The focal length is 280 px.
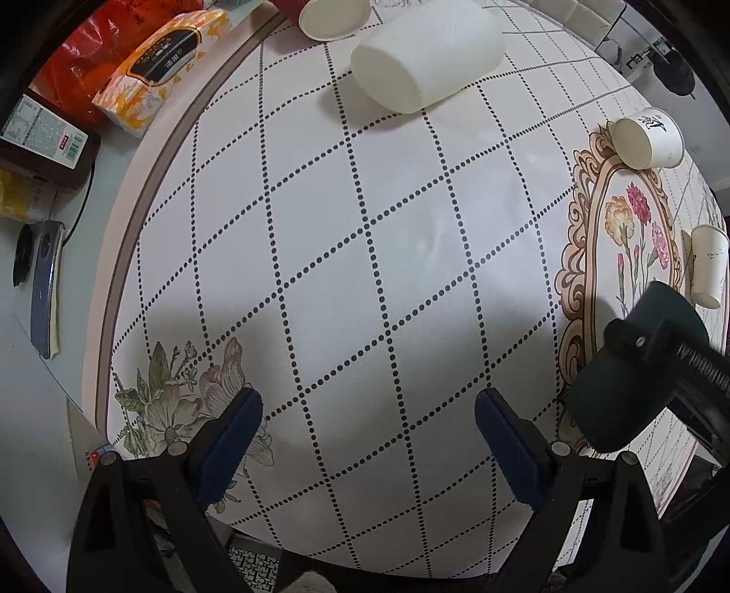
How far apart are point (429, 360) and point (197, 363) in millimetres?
148

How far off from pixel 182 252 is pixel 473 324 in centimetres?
19.5

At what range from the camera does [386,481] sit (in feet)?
0.524

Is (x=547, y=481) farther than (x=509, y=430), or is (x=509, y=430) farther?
(x=509, y=430)

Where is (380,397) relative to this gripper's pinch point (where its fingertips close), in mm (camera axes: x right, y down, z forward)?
(8, 17, 29)

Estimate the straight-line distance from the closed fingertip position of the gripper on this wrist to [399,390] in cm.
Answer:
3.8

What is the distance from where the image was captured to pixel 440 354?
0.526 feet

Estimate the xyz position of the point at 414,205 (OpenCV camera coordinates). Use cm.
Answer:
(2.8, -6.3, 16.0)

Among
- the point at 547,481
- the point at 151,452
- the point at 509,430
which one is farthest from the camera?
the point at 151,452

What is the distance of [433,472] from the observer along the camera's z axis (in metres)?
0.160

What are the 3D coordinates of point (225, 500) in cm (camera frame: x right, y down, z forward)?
(-10.9, 14.6, 15.8)

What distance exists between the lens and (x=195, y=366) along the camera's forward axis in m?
0.158

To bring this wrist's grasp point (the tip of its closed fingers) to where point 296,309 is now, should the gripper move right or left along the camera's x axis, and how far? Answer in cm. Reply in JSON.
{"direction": "left", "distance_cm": 4.0}

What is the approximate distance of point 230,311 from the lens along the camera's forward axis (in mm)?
159

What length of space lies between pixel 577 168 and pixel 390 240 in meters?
0.178

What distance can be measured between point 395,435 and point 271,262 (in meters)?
0.129

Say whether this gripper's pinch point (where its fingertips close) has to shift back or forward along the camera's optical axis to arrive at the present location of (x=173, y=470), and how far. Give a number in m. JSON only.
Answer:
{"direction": "back", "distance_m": 0.076}

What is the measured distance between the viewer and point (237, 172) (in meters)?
0.158

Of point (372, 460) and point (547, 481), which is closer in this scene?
point (547, 481)

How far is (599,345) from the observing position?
0.162m

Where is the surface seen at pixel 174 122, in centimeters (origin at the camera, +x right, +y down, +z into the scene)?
(-16.3, -15.8, 15.4)

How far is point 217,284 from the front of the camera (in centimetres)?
15.8

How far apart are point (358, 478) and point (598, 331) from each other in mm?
208

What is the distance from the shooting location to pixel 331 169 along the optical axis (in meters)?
0.159

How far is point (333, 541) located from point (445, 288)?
20.2 cm

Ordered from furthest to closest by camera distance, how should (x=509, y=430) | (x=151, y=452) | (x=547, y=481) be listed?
(x=151, y=452), (x=509, y=430), (x=547, y=481)
